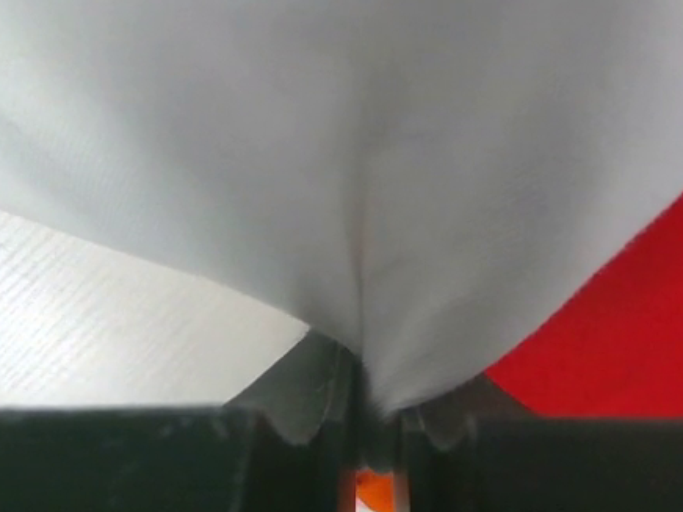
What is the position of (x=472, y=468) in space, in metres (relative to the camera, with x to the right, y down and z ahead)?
(0.007, 0.012, 0.034)

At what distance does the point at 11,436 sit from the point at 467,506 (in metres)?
0.026

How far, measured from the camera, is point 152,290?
27.8cm

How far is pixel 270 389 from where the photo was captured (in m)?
0.087

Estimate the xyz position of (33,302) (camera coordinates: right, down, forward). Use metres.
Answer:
(-0.133, 0.020, 0.273)

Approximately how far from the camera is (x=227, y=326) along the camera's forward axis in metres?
0.294

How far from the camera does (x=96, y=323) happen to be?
0.927 feet

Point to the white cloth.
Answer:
(345, 75)

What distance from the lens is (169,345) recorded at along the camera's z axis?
0.295m

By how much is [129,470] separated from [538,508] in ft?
0.069

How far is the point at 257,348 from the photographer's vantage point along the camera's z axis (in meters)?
0.304

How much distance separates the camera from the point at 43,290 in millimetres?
270

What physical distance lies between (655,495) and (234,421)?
0.023 metres

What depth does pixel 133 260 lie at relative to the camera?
0.883ft
